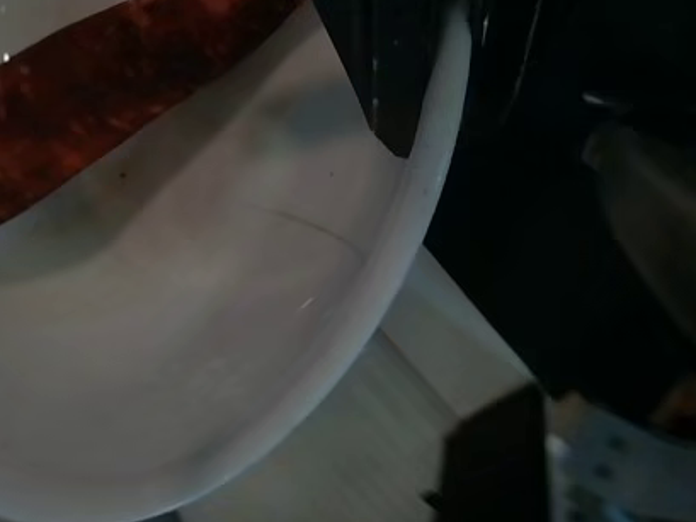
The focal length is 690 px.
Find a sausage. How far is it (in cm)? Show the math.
Position in the image: (57, 135)
Edges: (53, 33), (121, 143)
Size in the image = sqrt((121 - 53)^2 + (143 - 33)^2) = 129 px
True size: about 2.5 cm
Depth = focal length * true size / size in the image = 690 * 2.5 / 129 = 13.4 cm
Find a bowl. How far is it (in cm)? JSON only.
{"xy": [157, 315], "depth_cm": 14.2}
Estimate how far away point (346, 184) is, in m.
0.127
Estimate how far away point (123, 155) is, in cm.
15.5
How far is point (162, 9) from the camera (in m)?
0.126
